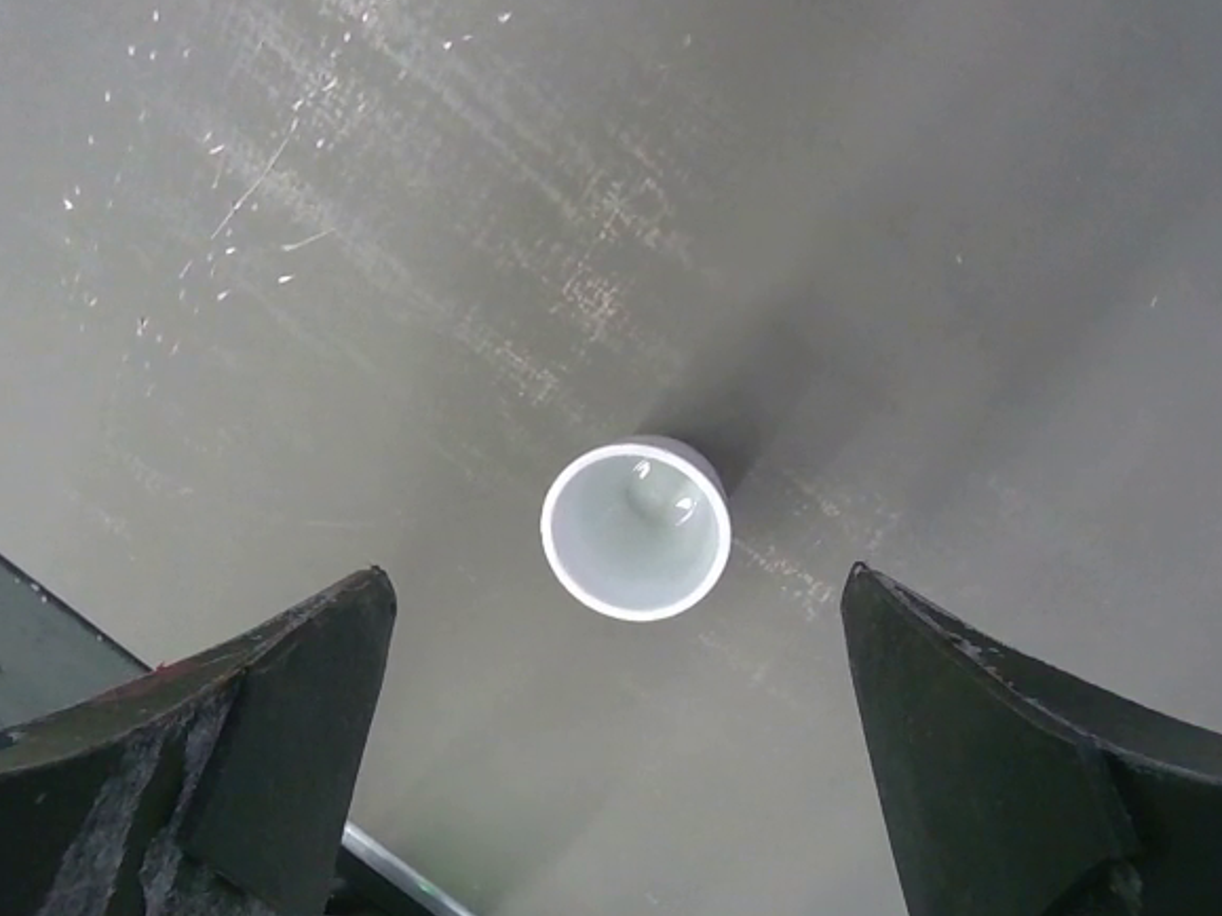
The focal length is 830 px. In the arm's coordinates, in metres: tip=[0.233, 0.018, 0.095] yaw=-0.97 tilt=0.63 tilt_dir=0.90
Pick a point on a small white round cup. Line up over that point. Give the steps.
Small white round cup: pixel (634, 526)
Going straight down, the gripper lands at: (685, 471)
Offset right in the picture ≈ -0.014 m
Offset up in the picture ≈ -0.017 m
Picture right, in the arm's axes = (cos(yaw), sin(yaw)) = (cos(-0.97), sin(-0.97)) = (0.565, -0.825)
Picture up, in the arm's axes = (-sin(yaw), cos(yaw)) = (0.825, 0.565)
Move = offset right × picture right + offset up × picture up = -0.014 × (0.565, -0.825) + (-0.017) × (0.825, 0.565) = (-0.022, 0.002) m
Goal = tip + move = (0.233, 0.018) + (-0.022, 0.002) = (0.211, 0.020) m
Length of the move = √((-0.022)² + 0.002²) = 0.022 m
Lined up already (within 0.02 m)? 0.022 ≥ 0.02, so no
